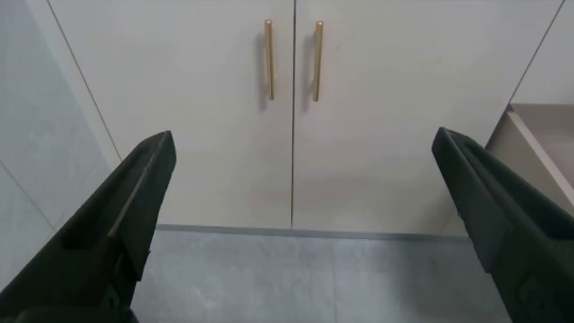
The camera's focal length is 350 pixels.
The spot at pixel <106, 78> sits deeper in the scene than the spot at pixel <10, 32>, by 12.2 centimetres.
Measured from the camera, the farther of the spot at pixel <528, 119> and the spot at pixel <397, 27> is the spot at pixel <528, 119>.
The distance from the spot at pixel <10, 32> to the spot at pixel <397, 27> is 61.9 centimetres.
